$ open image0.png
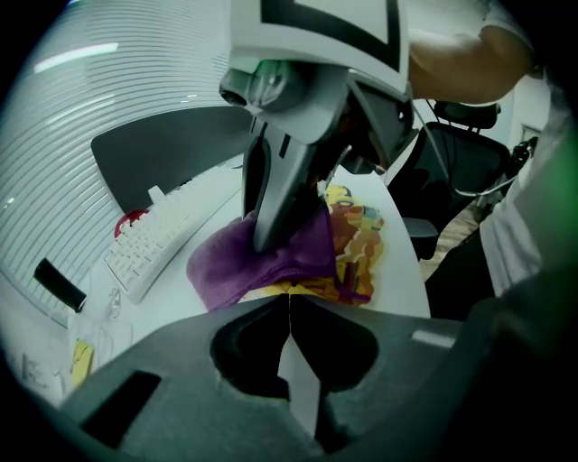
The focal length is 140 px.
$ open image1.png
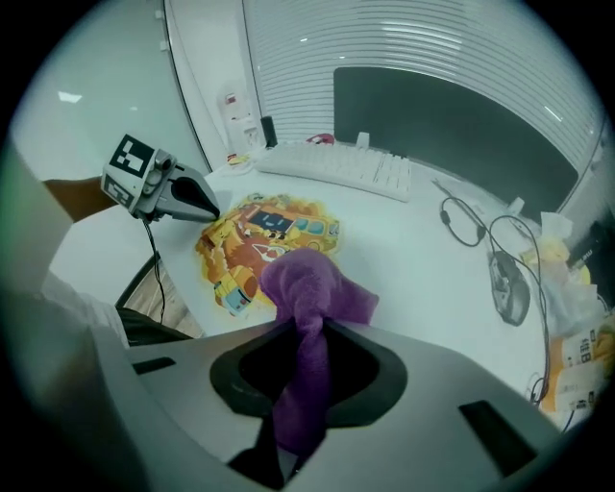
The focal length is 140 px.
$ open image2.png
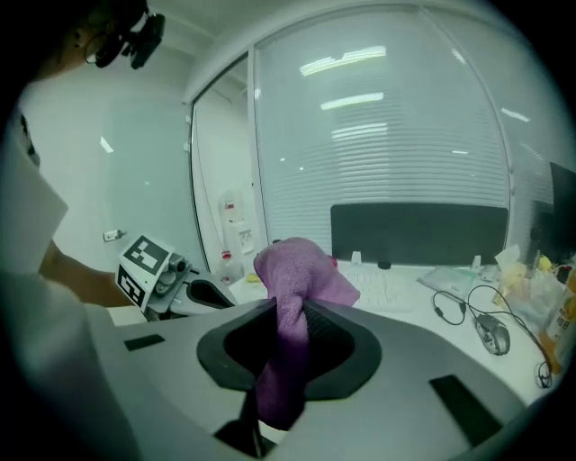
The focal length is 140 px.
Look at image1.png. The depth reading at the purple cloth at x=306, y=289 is 4.4 inches.
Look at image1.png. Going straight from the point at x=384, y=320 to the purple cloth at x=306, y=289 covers 3.3 inches.
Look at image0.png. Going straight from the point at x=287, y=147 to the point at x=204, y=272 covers 4.3 inches.
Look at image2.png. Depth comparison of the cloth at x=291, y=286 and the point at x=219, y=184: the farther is the point at x=219, y=184.
